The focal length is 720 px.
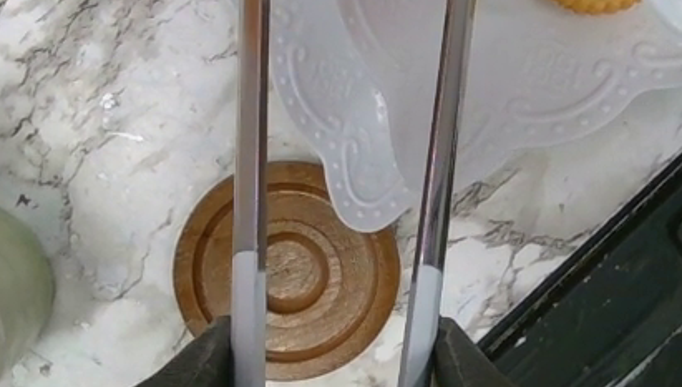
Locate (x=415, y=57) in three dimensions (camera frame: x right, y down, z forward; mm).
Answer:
(21, -38, 204)

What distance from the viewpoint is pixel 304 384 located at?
14.58 inches

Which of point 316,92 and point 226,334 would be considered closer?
point 226,334

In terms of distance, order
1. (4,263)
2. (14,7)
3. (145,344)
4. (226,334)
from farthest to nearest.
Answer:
1. (145,344)
2. (14,7)
3. (4,263)
4. (226,334)

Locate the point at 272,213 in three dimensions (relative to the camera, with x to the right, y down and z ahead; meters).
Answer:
(-0.032, 0.010, 0.346)

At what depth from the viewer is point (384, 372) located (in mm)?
373

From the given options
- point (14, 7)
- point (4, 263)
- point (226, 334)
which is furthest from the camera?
point (14, 7)

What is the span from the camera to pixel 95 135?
0.34m

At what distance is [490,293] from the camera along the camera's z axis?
14.65 inches

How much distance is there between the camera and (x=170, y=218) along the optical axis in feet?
1.15

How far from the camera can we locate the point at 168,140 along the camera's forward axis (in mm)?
345

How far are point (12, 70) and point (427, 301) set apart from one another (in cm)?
27.3

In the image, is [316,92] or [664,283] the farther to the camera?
[664,283]

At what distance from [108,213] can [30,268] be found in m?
0.04

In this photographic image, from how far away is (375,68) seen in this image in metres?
0.20

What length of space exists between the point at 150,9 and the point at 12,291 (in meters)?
0.14

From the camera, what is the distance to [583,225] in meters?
0.37

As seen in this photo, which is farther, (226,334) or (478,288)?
(478,288)

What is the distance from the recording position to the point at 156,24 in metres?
0.34

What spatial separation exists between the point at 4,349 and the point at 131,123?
11.7 cm

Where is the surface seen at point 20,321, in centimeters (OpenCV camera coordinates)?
(-13.1, 5.3, 29.5)

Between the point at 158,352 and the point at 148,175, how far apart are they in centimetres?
9.0

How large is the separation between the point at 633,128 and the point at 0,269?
30.1cm
